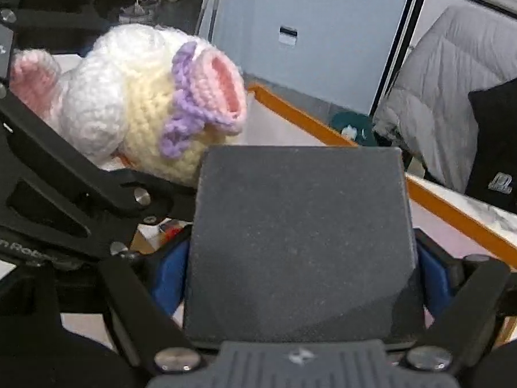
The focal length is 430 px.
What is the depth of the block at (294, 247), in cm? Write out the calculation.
Actual size ~ 6.1 cm
Edges: (190, 247), (415, 247)
Size in the image = 415 - 190 = 225 px
Depth = focal length * actual size / size in the image = 430 * 6.1 / 225 = 11.7 cm
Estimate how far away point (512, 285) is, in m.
0.084
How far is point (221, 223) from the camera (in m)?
0.116
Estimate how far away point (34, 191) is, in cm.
10.5
